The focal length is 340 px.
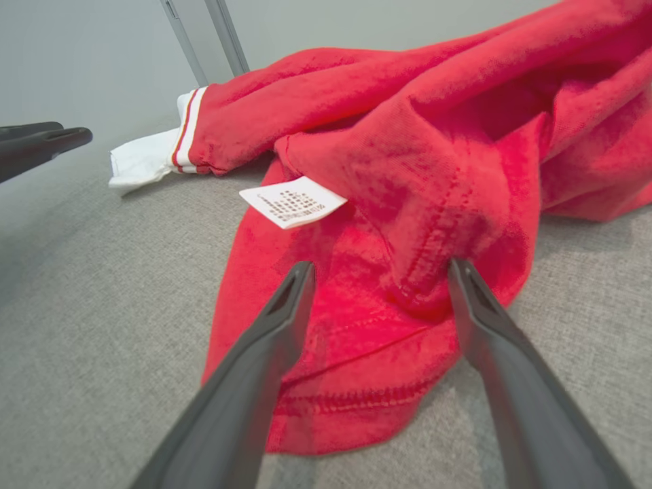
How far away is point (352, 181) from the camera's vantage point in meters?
0.115

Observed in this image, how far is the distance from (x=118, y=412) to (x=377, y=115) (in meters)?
0.142

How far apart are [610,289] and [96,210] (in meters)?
0.316

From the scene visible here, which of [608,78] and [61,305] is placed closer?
[608,78]

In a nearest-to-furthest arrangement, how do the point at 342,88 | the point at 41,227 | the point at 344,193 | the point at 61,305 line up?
the point at 344,193, the point at 342,88, the point at 61,305, the point at 41,227

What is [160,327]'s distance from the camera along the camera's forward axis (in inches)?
6.22

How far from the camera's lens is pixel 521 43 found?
0.304 feet

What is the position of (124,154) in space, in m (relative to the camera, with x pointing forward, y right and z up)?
(0.297, -0.166, 0.075)

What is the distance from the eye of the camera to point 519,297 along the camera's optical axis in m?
0.116

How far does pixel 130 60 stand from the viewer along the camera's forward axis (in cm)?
77.0

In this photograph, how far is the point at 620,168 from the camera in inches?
3.86

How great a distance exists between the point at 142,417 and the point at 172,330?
36mm

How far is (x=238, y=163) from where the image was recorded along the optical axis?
22.4 cm

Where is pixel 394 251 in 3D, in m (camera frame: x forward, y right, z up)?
(0.107, 0.022, -0.002)

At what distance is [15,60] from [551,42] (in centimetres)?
86.0

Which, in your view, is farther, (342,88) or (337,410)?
(342,88)

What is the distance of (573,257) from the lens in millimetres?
122

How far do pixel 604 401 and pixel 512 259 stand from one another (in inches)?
1.93

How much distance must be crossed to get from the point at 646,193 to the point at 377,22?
25.20 inches

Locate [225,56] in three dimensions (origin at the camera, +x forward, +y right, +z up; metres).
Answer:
(0.940, -0.271, 0.510)

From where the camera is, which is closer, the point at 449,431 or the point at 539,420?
the point at 539,420

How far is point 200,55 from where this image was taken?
2.914 ft

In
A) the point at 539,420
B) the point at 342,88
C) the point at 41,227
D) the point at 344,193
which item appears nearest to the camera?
the point at 539,420
